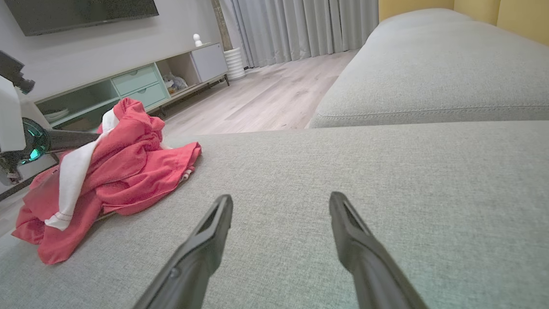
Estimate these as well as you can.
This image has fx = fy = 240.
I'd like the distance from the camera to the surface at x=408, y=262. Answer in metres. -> 0.138
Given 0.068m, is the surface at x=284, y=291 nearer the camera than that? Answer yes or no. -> no
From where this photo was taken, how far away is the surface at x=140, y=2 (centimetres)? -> 236.4
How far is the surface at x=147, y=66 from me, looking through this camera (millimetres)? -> 2145
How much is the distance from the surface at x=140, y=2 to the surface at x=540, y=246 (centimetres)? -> 302.1
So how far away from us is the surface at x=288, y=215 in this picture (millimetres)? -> 200
